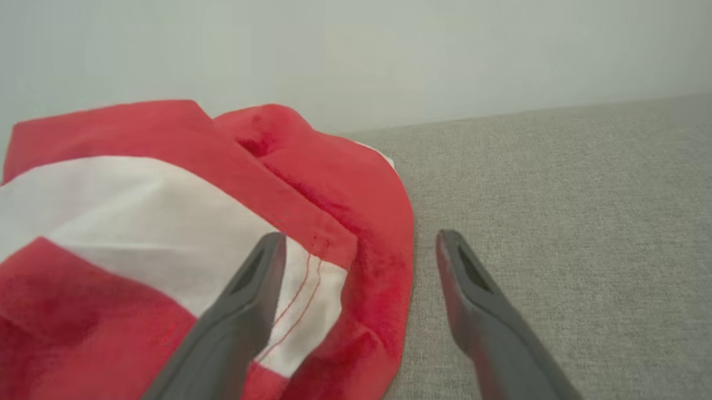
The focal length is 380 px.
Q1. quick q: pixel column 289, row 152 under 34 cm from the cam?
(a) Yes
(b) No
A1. a

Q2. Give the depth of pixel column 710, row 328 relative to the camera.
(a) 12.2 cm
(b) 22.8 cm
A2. a

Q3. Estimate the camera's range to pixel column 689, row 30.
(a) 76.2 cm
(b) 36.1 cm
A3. b

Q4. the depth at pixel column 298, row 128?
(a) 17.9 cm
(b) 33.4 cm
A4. a

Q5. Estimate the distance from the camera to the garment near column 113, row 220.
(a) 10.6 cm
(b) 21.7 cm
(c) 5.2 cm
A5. a

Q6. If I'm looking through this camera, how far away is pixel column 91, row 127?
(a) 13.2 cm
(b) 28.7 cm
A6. a

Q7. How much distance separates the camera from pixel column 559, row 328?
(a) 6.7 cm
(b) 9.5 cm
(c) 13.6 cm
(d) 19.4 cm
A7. c

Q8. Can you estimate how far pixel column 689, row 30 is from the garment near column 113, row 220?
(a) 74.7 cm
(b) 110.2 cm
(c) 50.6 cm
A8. c

